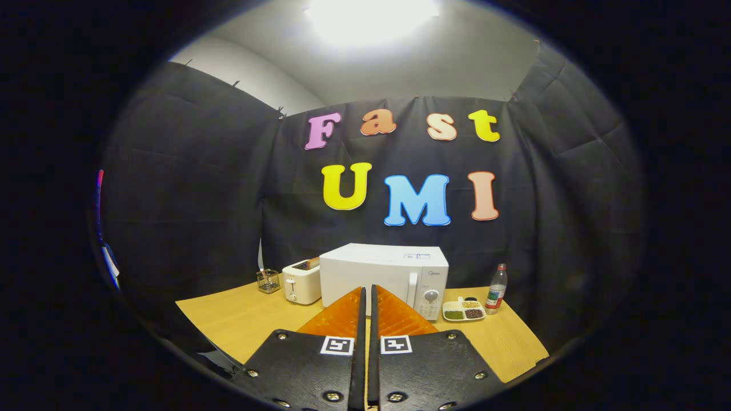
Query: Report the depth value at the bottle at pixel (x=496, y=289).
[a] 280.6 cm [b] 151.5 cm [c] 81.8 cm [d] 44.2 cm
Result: [d] 44.2 cm
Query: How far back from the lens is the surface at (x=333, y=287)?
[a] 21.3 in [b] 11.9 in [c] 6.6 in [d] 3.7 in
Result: [a] 21.3 in
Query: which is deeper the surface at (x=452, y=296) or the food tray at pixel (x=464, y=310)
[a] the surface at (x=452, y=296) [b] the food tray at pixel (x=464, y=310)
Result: [a] the surface at (x=452, y=296)
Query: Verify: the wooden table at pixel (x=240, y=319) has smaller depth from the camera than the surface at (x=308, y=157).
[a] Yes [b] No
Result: [a] Yes
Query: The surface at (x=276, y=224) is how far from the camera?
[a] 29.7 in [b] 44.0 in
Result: [b] 44.0 in
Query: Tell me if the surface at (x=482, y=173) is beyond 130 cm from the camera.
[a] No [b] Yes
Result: [a] No
